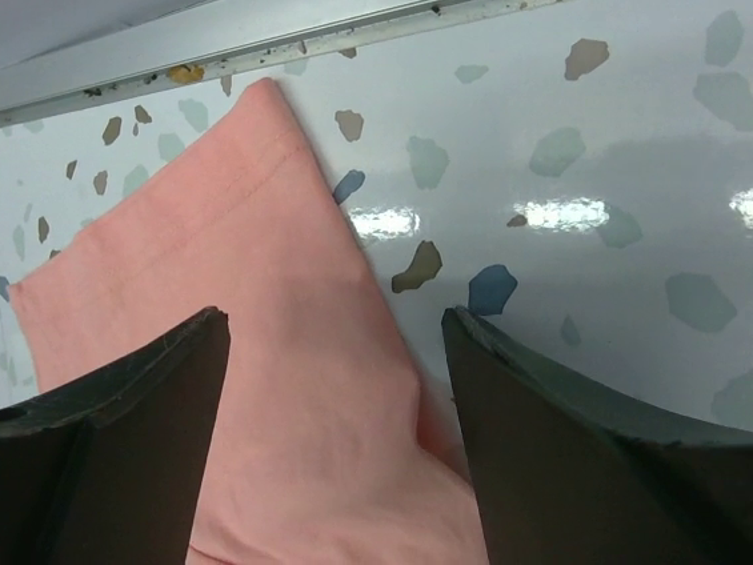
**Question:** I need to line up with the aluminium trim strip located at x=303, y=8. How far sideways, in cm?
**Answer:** It comes to 1.1cm to the left.

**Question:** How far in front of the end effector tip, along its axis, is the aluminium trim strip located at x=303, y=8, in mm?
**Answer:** Looks like 87mm.

